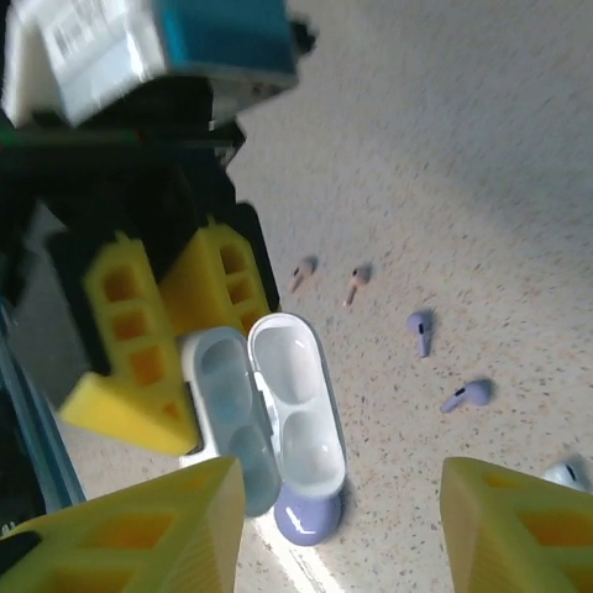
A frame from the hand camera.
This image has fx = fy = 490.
Q1. Sweeping your eyes across this photo in one direction, from which side, right or left, should you start so that the lid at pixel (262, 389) is seen before the purple earbud at pixel (415, 324)?
A1. Left.

Q2. If the lid drifted to the left in the image, would it gain clearance from the purple earbud at pixel (415, 324)?
A2. Yes.

Q3. If a sensor reports each object's distance from the lens in meters, which reading would be lower, the lid or the purple earbud at pixel (415, 324)?
A3. The lid.

Q4. Adding atmospheric haze in post, where far objects fade toward gray, which of the purple earbud at pixel (415, 324) or the lid would fade more toward gray?
A4. The purple earbud.

